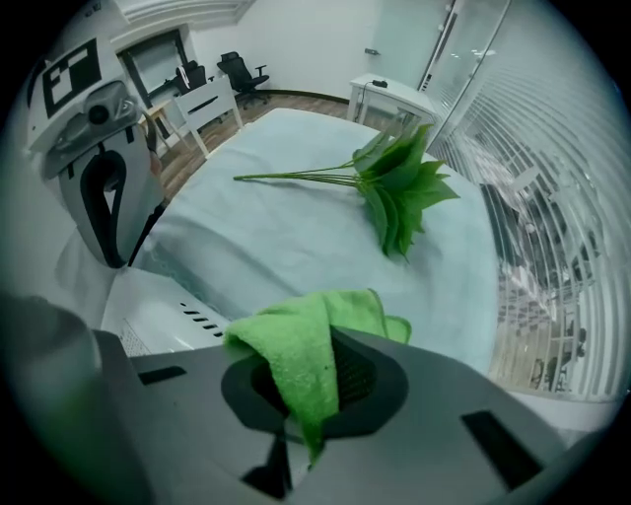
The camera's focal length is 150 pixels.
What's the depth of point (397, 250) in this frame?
around 0.184 m
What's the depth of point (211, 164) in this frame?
around 0.221 m
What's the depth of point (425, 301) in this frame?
around 0.162 m
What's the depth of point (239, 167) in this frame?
around 0.219 m
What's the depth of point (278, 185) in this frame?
around 0.208 m
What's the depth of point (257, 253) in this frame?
around 0.169 m
